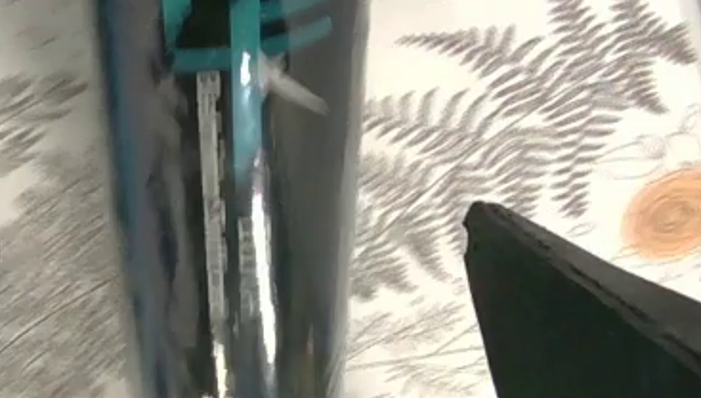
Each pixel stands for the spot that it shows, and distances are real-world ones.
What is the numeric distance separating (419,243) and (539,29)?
0.276ft

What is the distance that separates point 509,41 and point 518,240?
149mm

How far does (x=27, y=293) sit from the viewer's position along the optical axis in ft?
0.89

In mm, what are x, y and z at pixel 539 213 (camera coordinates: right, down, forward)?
(65, 4, 303)

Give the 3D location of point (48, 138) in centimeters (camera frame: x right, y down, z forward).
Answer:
(-9.2, -1.8, 24.2)

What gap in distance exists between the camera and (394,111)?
0.27 meters

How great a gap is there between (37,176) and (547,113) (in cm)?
16.6

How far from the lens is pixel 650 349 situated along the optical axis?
8.8 centimetres

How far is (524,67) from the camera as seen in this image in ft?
0.88

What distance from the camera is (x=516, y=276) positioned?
12.6 cm

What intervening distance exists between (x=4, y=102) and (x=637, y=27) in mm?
197

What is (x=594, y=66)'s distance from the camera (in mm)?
274

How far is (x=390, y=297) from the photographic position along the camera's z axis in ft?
1.01

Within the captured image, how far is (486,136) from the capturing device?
0.917 feet

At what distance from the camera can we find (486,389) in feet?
1.14

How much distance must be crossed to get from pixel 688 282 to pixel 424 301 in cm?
10.4

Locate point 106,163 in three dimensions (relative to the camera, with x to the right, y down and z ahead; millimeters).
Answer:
(-77, -11, 252)
